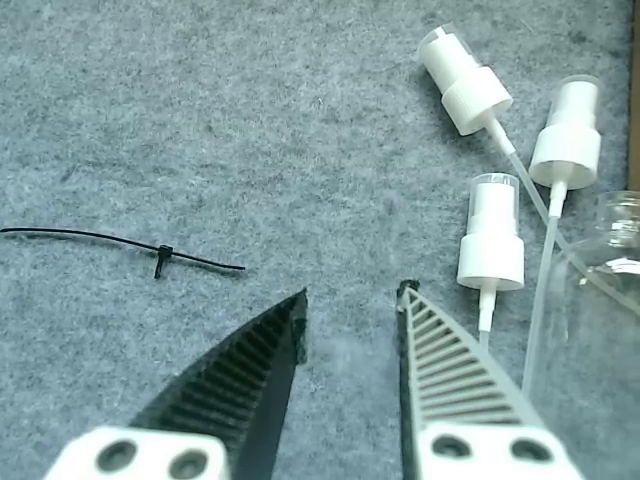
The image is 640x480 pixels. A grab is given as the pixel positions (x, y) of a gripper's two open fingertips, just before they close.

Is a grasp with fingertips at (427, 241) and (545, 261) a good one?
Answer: Yes

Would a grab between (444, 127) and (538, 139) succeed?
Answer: No

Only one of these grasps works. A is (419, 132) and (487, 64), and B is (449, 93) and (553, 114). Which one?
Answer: A

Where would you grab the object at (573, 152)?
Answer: [[443, 162], [566, 63]]

